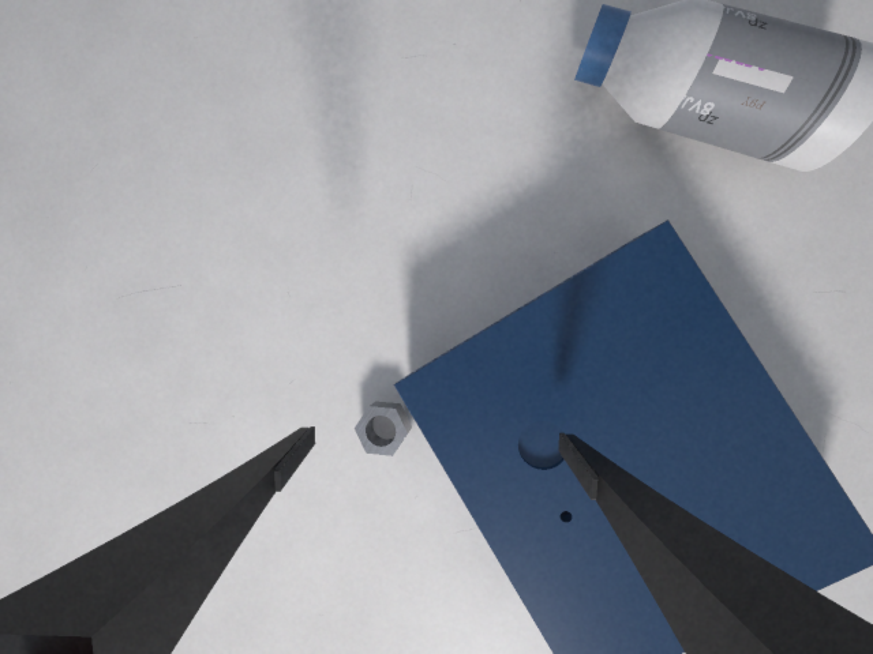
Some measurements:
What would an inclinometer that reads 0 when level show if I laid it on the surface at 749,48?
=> 5 degrees.
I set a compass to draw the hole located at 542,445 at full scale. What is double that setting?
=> 0.9 in.
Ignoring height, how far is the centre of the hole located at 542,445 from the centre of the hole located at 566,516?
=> 1.3 in.
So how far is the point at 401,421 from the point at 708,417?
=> 5.6 in.
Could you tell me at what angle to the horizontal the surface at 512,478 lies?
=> 0 degrees.
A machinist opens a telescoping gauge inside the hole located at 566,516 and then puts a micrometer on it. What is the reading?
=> 0.2 in.
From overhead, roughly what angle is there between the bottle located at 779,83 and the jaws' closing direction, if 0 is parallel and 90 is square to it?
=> 19 degrees.
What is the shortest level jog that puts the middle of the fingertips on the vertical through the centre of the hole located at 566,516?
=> 2.7 in.
